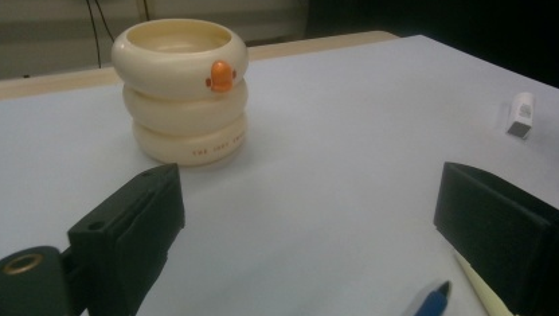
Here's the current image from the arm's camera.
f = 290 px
Operator: the depth at point (363, 303), in centimetres?
Robot: 18
Operator: Tell me the distance between the cream ringed ceramic cup near (180, 90) and point (110, 289). In centimetres, please.
Robot: 16
Operator: Identify whichever of the cream ringed ceramic cup near (180, 90) and point (372, 213) lies farther from the camera.
Robot: point (372, 213)
